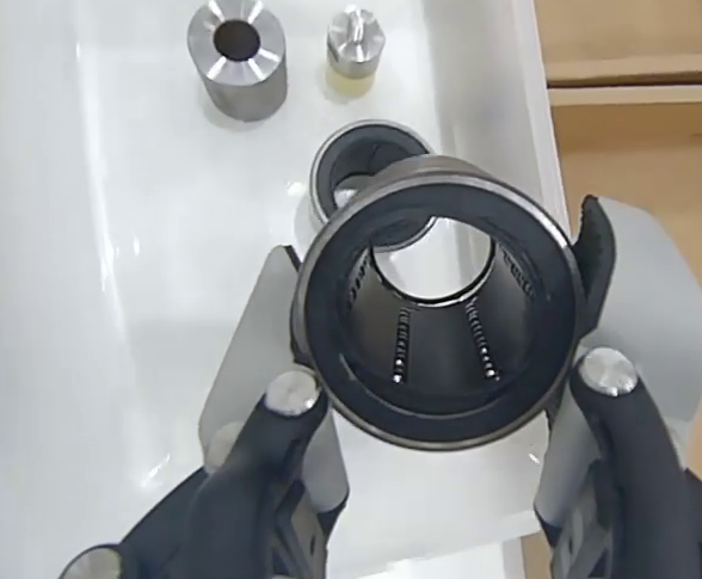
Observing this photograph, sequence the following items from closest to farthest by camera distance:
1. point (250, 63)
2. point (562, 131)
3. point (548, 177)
point (548, 177) < point (250, 63) < point (562, 131)

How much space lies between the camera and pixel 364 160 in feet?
0.756

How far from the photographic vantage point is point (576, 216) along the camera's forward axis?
0.974ft

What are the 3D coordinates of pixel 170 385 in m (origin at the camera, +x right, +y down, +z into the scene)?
(-0.082, 0.044, 0.286)

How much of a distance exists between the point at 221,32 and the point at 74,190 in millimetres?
101

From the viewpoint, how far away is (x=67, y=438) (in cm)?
27.8

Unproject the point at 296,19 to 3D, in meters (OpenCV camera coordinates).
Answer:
(-0.029, -0.135, 0.290)

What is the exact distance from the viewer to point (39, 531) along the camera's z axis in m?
0.205

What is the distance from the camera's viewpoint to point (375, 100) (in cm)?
29.2

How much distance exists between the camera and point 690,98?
0.768 ft

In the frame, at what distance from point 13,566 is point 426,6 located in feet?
0.934

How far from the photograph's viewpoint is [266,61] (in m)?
0.238

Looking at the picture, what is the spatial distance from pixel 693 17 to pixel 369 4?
194mm

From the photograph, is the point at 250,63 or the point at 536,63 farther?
the point at 250,63

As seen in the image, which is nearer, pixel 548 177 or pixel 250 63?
pixel 548 177

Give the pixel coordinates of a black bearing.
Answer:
(433, 361)

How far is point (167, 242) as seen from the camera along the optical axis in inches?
11.26

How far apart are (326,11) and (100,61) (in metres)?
0.108
